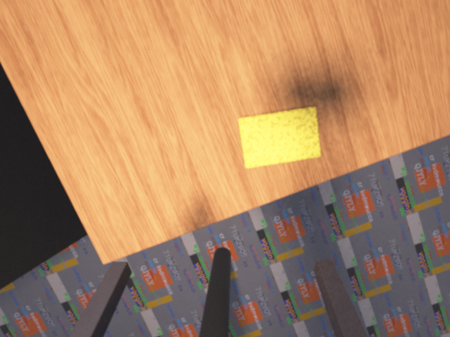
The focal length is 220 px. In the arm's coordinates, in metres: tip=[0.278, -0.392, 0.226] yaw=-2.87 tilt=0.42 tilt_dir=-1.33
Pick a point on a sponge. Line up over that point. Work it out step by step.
Sponge: at (280, 137)
Where the gripper would land: (229, 196)
Gap right in the image ≈ 0.059 m
Gap up in the image ≈ 0.074 m
Image right, in the arm's axes = (cos(yaw), sin(yaw)) = (cos(-2.87), sin(-2.87)) = (-0.963, -0.268)
Image up, in the arm's axes = (-sin(yaw), cos(yaw)) = (0.268, -0.963)
Move = gap right × image right + gap up × image up = 0.059 × (-0.963, -0.268) + 0.074 × (0.268, -0.963) = (-0.037, -0.087) m
Target = tip + move = (0.278, -0.392) + (-0.037, -0.087) = (0.241, -0.479) m
Distance to move = √((-0.037)² + (-0.087)²) = 0.095 m
Lined up to begin with (within 0.02 m)? 0.095 ≥ 0.02, so no
